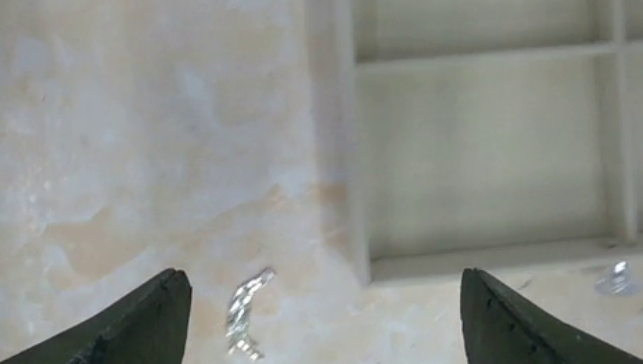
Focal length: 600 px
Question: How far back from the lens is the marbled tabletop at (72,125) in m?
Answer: ~0.244 meters

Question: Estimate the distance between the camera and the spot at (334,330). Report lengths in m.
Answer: ~0.268 meters

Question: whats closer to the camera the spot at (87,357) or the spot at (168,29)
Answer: the spot at (87,357)

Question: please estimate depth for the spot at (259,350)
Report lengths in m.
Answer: ~0.267 meters

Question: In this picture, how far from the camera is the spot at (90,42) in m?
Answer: ~0.240 meters

